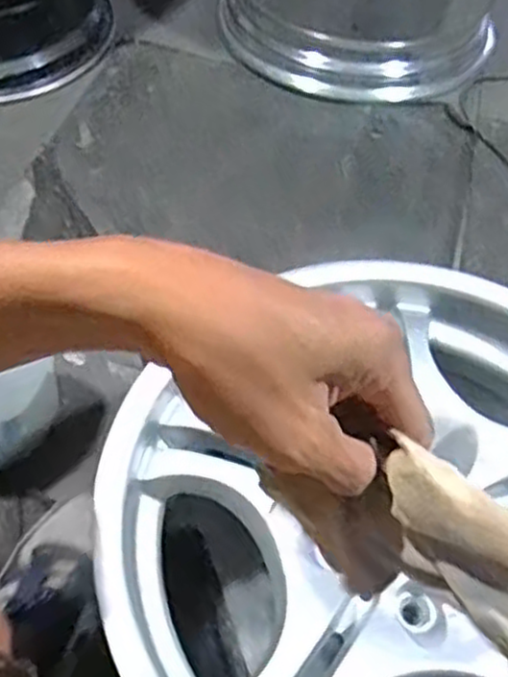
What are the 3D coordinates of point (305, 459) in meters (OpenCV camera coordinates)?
(0.018, 0.042, 0.267)

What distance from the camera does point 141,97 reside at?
1232 millimetres

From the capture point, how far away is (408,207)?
105.8 cm

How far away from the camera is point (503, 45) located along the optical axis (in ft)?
4.37

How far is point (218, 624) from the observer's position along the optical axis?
735 mm

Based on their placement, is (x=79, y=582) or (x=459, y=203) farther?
(x=459, y=203)

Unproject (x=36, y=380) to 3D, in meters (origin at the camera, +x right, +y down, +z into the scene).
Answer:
(-0.210, 0.041, 0.741)

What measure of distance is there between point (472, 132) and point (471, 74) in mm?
150

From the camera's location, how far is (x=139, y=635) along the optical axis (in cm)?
50.1

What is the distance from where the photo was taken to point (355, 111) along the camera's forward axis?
122.0 cm

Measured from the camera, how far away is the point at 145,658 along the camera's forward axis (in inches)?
19.36

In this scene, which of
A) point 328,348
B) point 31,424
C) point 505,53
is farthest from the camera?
point 505,53

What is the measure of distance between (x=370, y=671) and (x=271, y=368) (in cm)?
33.0

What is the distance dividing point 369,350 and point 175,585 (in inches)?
21.60

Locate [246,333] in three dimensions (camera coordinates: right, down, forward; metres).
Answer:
(-0.002, -0.002, 0.246)

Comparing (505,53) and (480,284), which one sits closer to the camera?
(480,284)

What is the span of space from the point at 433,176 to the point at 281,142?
234mm

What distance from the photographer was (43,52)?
122.9 cm

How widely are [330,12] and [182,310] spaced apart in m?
1.09

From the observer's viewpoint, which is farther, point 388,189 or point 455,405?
point 388,189

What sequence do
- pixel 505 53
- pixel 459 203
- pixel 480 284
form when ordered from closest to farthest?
pixel 480 284 → pixel 459 203 → pixel 505 53

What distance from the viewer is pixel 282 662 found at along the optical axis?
502mm

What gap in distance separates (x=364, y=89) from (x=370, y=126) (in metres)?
0.12
